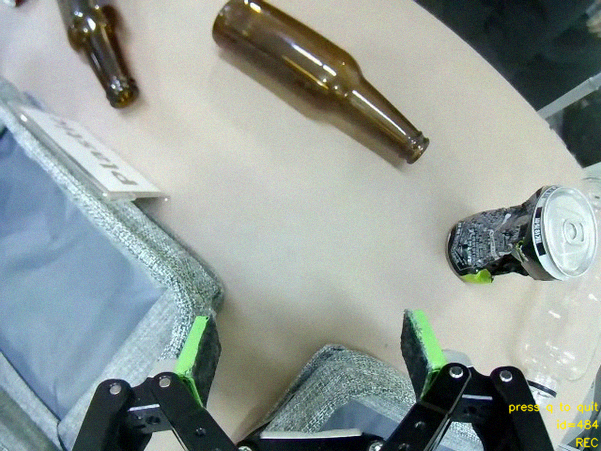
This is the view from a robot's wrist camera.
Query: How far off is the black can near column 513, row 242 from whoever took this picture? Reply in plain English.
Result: I'd estimate 18.7cm.
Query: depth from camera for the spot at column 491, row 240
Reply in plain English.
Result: 22.0cm or so.
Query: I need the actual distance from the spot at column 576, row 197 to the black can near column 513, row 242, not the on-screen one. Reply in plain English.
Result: My estimate is 5.1cm.
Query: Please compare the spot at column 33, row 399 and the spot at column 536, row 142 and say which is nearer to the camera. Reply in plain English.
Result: The spot at column 33, row 399, by the look of it.
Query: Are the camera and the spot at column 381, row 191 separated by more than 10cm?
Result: Yes
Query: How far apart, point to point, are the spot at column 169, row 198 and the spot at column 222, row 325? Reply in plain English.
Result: The distance is about 10.4cm.
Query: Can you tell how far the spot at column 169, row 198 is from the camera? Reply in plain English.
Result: Depth: 24.7cm.
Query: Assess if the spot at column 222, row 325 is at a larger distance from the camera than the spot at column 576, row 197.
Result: Yes
